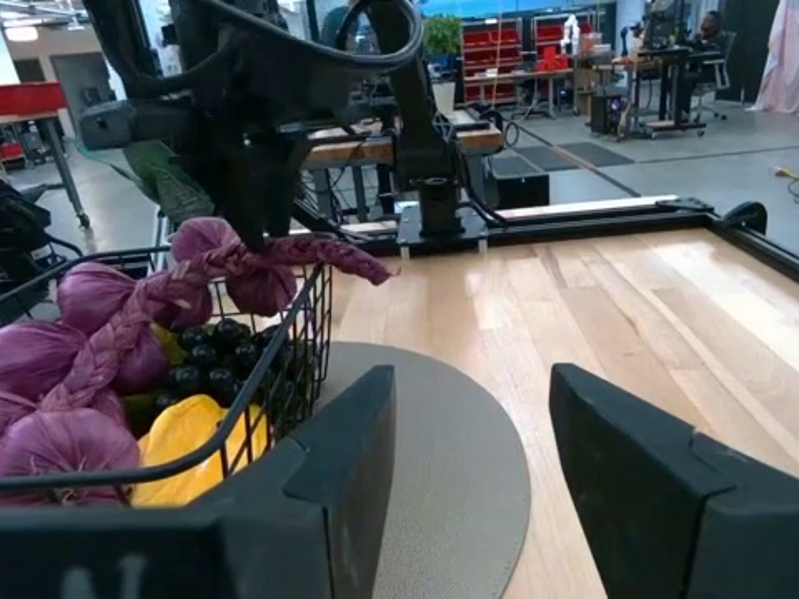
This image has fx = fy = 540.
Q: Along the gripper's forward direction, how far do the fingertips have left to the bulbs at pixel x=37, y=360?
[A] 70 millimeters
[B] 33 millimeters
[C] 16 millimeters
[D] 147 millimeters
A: D
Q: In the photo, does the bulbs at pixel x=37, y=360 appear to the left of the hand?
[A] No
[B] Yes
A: B
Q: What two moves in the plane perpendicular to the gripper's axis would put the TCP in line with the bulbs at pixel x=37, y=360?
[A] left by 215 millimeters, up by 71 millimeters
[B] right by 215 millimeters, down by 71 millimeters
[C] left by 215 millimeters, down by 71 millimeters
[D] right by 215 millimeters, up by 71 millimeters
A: C
